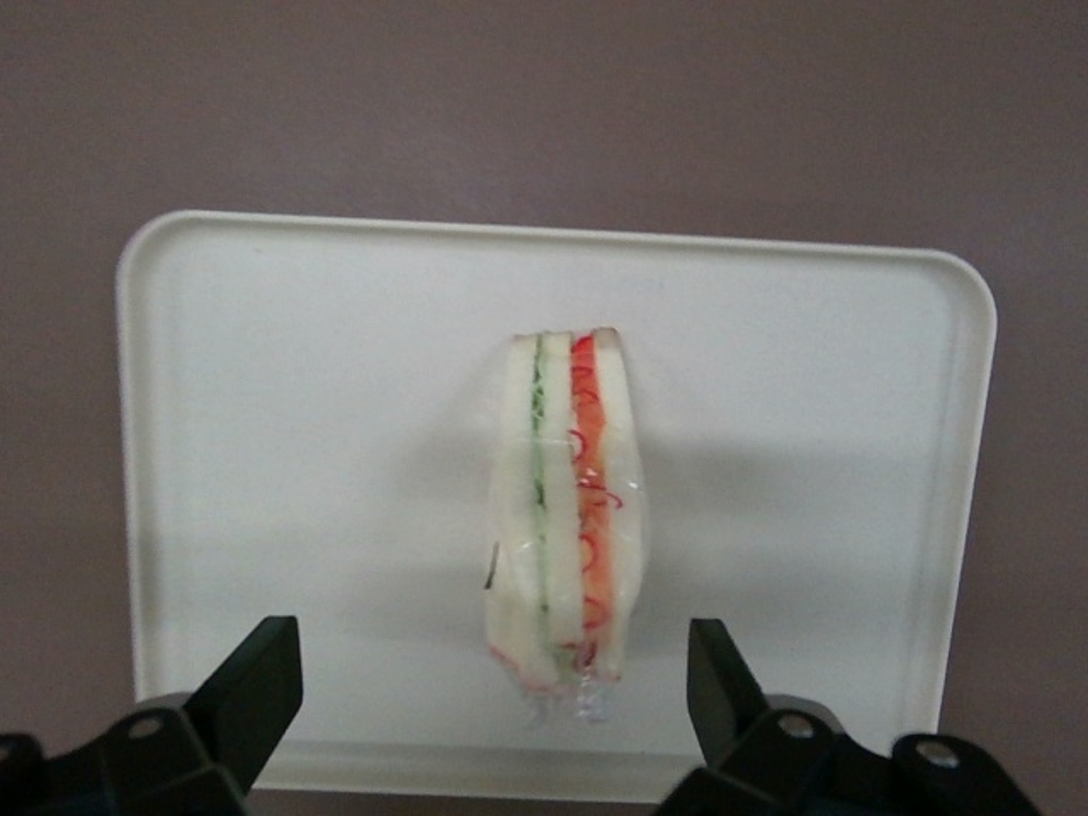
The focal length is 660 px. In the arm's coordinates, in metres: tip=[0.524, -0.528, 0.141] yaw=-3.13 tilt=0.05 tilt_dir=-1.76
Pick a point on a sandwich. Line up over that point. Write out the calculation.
Sandwich: at (565, 509)
Where the gripper would land: (511, 543)
Offset right in the picture ≈ 0.019 m
Offset up in the picture ≈ 0.011 m
Picture right, in the arm's axes = (cos(yaw), sin(yaw)) = (cos(-3.13), sin(-3.13)) = (-1.000, -0.012)
Picture up, in the arm's axes = (-sin(yaw), cos(yaw)) = (0.012, -1.000)
Move = offset right * picture right + offset up * picture up = 0.019 * (-1.000, -0.012) + 0.011 * (0.012, -1.000) = (-0.019, -0.011) m
Goal = tip + move = (0.524, -0.528) + (-0.019, -0.011) = (0.505, -0.539) m
Length of the move = sqrt((-0.019)^2 + (-0.011)^2) = 0.022 m
Lined up already (within 0.02 m)? 0.022 >= 0.02, so no
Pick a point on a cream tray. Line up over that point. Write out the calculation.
Cream tray: at (254, 425)
Where the gripper would land: (511, 543)
Offset right in the picture ≈ -0.118 m
Offset up in the picture ≈ 0.033 m
Picture right, in the arm's axes = (cos(yaw), sin(yaw)) = (cos(-3.13), sin(-3.13)) = (-1.000, -0.012)
Picture up, in the arm's axes = (-sin(yaw), cos(yaw)) = (0.012, -1.000)
Move = offset right * picture right + offset up * picture up = -0.118 * (-1.000, -0.012) + 0.033 * (0.012, -1.000) = (0.118, -0.032) m
Goal = tip + move = (0.524, -0.528) + (0.118, -0.032) = (0.642, -0.560) m
Length of the move = sqrt(0.118^2 + (-0.032)^2) = 0.122 m
Lined up already (within 0.02 m)? 0.122 >= 0.02, so no
